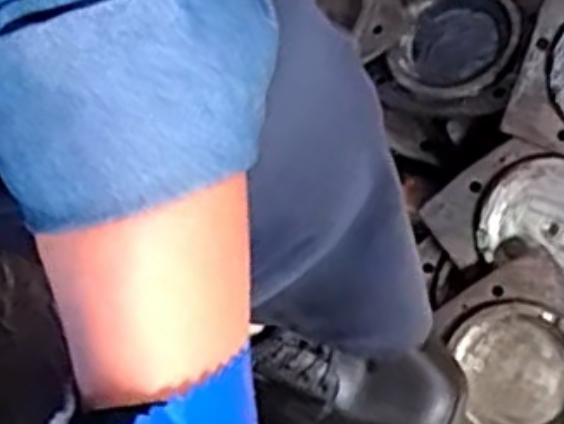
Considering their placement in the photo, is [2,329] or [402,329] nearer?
[402,329]

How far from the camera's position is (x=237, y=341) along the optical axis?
0.322 meters

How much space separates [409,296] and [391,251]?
0.060 meters

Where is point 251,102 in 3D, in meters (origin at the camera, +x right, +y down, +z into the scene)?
(-0.010, -0.036, 0.329)

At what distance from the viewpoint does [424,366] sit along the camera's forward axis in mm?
771

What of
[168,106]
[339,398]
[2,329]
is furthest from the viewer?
[2,329]

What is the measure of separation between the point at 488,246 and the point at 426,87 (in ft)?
0.502

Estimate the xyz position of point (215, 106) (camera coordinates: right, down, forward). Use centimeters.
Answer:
(-2.1, -3.3, 31.1)

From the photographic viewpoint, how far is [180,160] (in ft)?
1.002

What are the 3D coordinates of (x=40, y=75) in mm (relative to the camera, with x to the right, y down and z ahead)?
(-73, -41, 295)

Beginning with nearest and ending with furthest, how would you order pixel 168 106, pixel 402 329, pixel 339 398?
pixel 168 106, pixel 402 329, pixel 339 398

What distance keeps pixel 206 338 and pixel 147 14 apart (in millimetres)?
102

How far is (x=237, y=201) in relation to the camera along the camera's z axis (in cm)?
33.1

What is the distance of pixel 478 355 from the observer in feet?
2.713

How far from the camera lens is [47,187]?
311 millimetres

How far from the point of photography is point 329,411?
2.561 feet

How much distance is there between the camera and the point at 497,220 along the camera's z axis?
0.837 m

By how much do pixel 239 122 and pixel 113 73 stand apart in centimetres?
4.7

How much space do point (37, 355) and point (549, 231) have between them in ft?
1.501

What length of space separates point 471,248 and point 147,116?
1.923 ft

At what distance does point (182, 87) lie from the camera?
304mm

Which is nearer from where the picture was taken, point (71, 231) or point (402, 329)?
point (71, 231)
